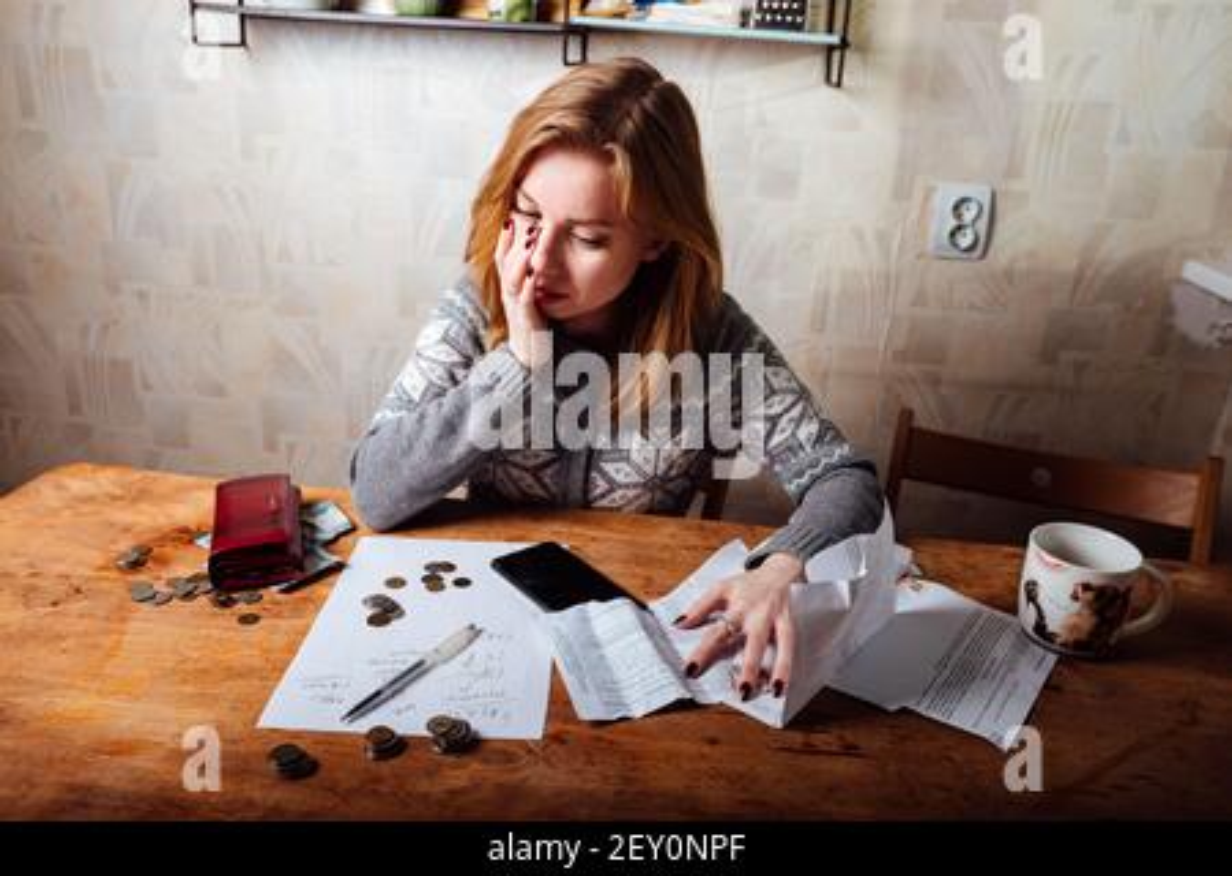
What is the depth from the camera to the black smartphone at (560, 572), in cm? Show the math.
Edges: (491, 563), (647, 608)
Real size across the line of sight ≈ 17.6 cm
Size in the image = √((647 − 491)² + (608 − 563)²) = 162 px
Focal length ≈ 990 px
Distance = focal length × real size / size in the image = 990 × 17.6 / 162 = 107.6 cm
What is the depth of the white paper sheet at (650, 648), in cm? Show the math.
Edges: (569, 699), (908, 563)
Real size across the line of sight ≈ 34.7 cm
Size in the image = √((908 − 569)² + (699 − 563)²) = 365 px
Distance = focal length × real size / size in the image = 990 × 34.7 / 365 = 94.1 cm
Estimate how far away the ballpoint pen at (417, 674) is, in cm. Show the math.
Edges: (343, 722), (479, 626)
Real size across the line of sight ≈ 15.2 cm
Size in the image = √((479 − 343)² + (722 − 626)²) = 166 px
Distance = focal length × real size / size in the image = 990 × 15.2 / 166 = 90.7 cm
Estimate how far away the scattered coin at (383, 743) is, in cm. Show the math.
Edges: (365, 743), (406, 743)
Real size across the line of sight ≈ 3.3 cm
Size in the image = 406 − 365 = 41 px
Distance = focal length × real size / size in the image = 990 × 3.3 / 41 = 79.7 cm
